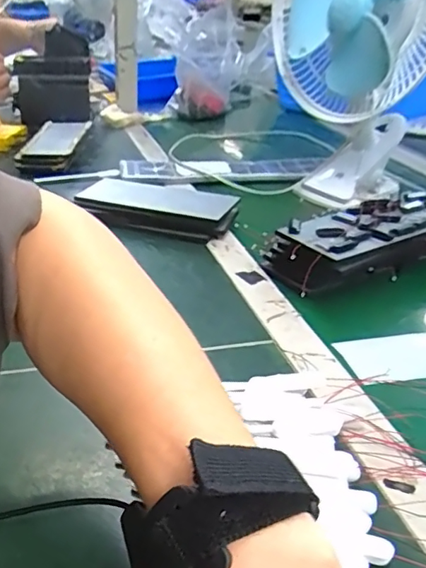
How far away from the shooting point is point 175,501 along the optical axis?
0.554 feet

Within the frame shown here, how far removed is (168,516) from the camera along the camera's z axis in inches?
6.59

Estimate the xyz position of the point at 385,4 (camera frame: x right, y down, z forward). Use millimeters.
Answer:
(169, -278, 708)

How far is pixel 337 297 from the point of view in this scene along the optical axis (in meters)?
0.593

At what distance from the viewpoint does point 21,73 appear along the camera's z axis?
42.97 inches

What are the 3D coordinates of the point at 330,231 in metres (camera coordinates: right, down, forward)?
(0.107, -0.039, 0.564)

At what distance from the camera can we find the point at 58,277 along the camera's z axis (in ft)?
0.774

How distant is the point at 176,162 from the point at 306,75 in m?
0.202

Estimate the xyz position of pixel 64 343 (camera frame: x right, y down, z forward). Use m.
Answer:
(-0.068, 0.027, 0.223)

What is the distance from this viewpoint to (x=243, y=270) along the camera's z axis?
59.9 cm

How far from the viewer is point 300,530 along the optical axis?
0.169 m

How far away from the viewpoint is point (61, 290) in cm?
23.2

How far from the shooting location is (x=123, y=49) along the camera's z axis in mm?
1112
